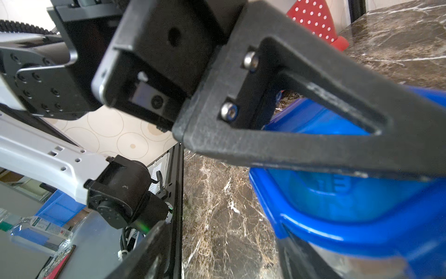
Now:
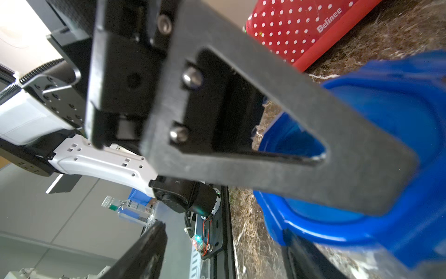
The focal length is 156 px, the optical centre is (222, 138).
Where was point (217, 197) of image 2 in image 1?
[169, 212]
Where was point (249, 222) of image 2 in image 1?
[203, 239]
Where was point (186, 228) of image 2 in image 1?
[120, 251]
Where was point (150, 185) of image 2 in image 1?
[86, 185]
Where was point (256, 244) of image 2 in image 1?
[209, 264]
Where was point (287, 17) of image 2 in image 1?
hidden
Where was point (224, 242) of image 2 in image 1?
[171, 266]
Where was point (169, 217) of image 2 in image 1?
[94, 242]
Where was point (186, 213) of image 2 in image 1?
[124, 233]
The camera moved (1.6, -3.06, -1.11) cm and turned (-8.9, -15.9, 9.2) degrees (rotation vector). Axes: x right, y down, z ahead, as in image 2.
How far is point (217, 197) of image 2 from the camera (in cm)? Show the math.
In image 1: (169, 212)
Lens distortion: small, but non-square pixels can throw off triangulation
Depth by eye ≈ 36.4 cm
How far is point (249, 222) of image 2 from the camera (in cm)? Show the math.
In image 1: (203, 239)
Lens distortion: small, but non-square pixels can throw off triangulation
Depth by eye ≈ 27.9 cm
